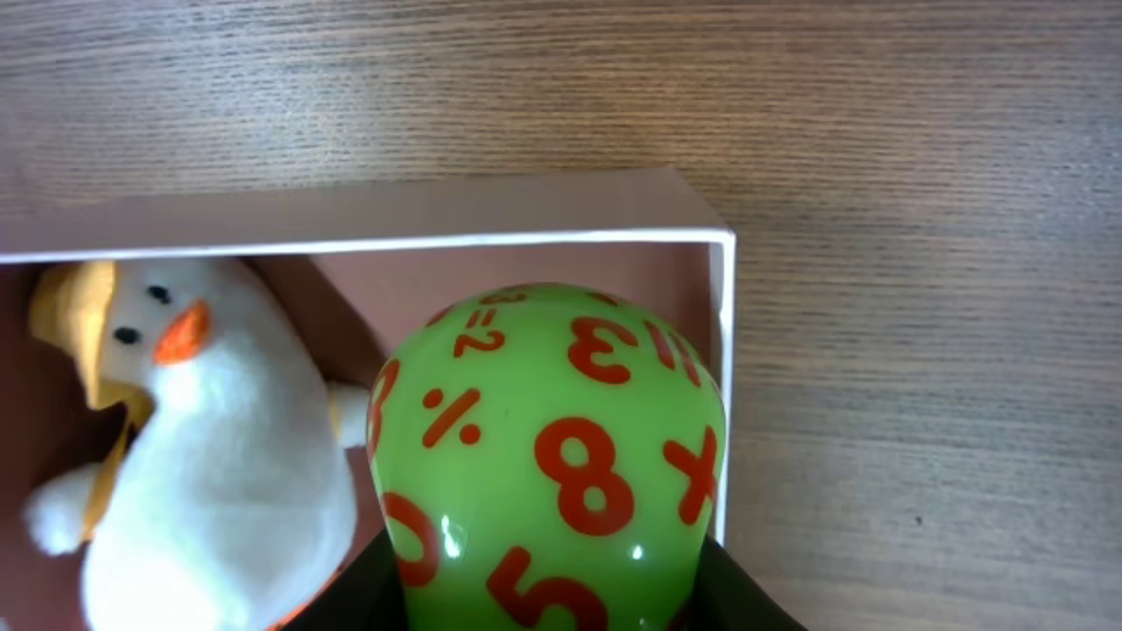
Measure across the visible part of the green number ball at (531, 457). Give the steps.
Actual span ≈ 4.8 cm
Endpoints: (370, 457), (723, 457)
Span in pixels = 723 − 370 = 353 px
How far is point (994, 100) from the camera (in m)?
0.16
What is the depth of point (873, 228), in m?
0.17
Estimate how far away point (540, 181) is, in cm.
16.4
